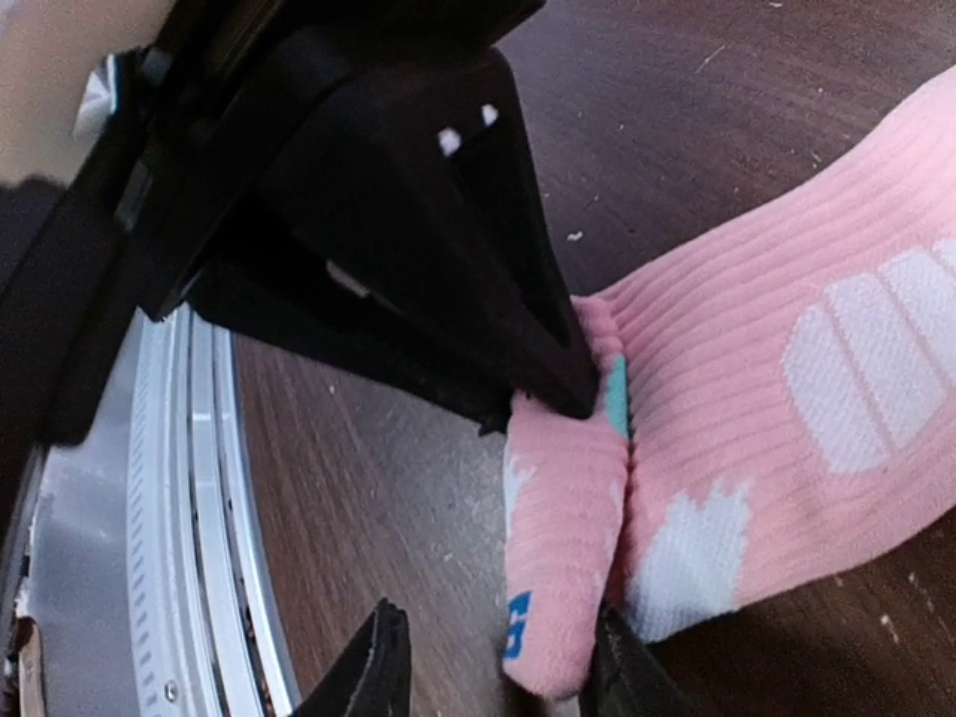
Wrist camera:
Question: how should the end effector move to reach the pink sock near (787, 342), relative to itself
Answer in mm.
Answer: right 61 / up 52 / forward 23

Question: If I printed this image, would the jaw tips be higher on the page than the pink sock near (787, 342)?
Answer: no

